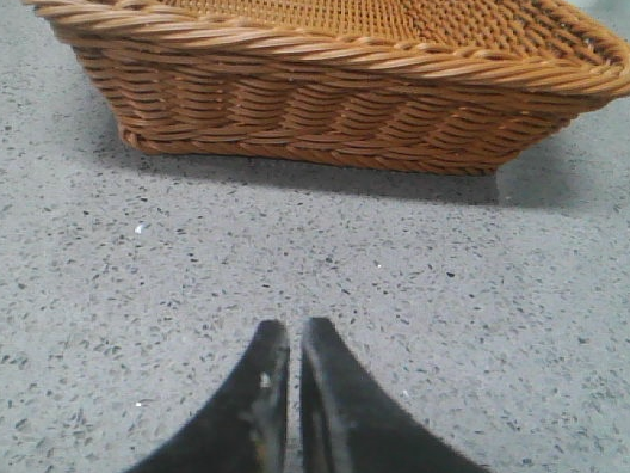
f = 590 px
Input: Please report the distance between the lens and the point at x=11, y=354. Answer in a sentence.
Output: Along the camera's viewing axis, the point at x=11, y=354 is 15.7 centimetres out.
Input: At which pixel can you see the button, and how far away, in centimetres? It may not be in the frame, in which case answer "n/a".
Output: n/a
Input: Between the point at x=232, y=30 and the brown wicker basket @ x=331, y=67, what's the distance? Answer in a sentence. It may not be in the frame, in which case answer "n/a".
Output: The straight-line distance between the point at x=232, y=30 and the brown wicker basket @ x=331, y=67 is 3.6 centimetres.
